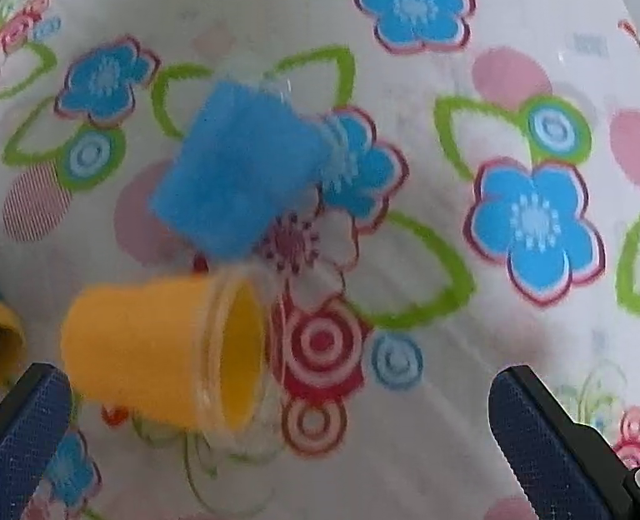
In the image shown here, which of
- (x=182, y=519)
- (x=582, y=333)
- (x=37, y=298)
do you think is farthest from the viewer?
(x=37, y=298)

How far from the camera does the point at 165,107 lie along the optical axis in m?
0.304

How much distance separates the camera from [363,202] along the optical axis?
0.269 m

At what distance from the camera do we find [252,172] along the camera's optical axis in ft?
0.719

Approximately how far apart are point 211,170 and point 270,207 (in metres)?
0.032

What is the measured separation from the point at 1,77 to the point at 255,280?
282 mm

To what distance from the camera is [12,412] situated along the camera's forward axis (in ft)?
0.279

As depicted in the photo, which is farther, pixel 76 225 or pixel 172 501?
pixel 76 225

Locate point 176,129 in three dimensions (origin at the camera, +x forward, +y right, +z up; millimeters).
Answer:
(296, -87, 79)

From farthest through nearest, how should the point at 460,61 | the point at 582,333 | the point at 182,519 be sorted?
1. the point at 460,61
2. the point at 582,333
3. the point at 182,519

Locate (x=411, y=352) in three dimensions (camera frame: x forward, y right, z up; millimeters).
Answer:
(237, 43, -44)

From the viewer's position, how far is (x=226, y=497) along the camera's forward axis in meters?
0.216

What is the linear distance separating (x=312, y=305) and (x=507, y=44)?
0.719ft

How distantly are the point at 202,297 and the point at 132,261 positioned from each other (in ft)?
0.338

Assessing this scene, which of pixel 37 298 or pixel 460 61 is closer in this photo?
pixel 37 298

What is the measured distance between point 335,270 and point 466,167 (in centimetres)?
9.4

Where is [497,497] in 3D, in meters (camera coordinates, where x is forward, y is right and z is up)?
(0.208, 0.082, -0.109)

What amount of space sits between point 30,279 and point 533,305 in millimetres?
276

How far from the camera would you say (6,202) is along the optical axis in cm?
28.7

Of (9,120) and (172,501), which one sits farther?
(9,120)

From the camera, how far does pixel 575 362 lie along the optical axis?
22.9 centimetres

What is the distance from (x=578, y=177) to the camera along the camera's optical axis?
0.267 metres

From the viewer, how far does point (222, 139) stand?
21.8 centimetres
